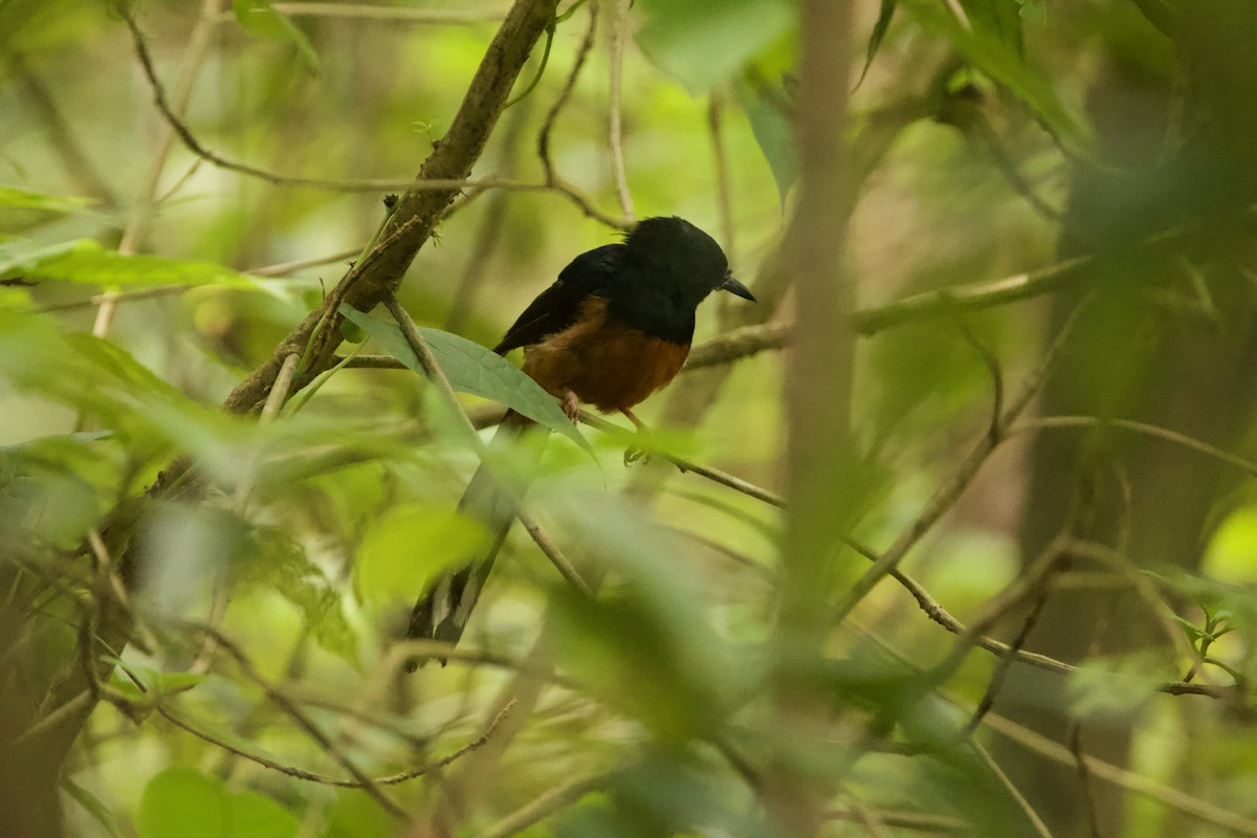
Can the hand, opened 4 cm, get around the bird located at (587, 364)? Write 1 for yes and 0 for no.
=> 0
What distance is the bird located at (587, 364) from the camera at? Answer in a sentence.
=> The camera sees the bird located at (587, 364) at a depth of 66.9 cm.
